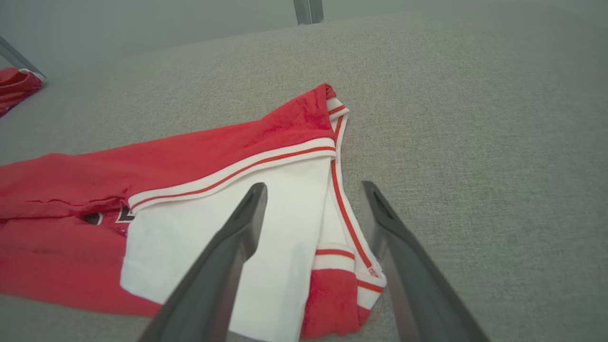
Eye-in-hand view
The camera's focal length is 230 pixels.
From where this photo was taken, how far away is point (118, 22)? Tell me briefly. Looking through the camera, point (118, 22) is about 65.3 centimetres away.
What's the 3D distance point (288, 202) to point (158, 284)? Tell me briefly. The straight-line distance between point (288, 202) and point (158, 284) is 9.5 centimetres.
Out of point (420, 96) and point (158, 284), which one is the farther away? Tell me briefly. Comparing point (158, 284) and point (420, 96), the more distant object is point (420, 96).
